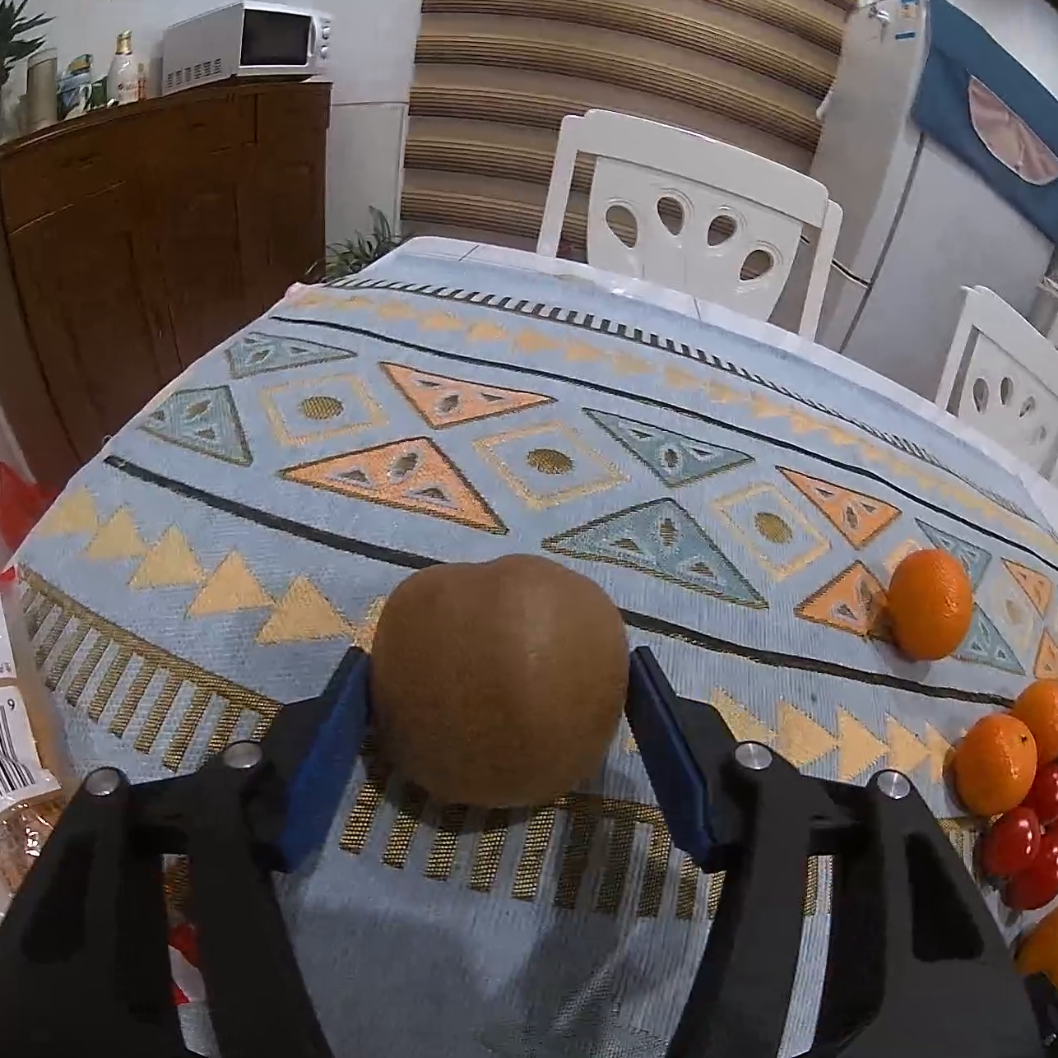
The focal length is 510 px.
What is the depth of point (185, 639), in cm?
12.6
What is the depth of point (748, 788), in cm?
6.7
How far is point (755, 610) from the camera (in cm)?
16.5
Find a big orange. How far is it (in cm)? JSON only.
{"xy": [929, 599], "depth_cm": 14.0}
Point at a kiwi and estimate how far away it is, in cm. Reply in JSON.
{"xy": [498, 670], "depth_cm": 9.0}
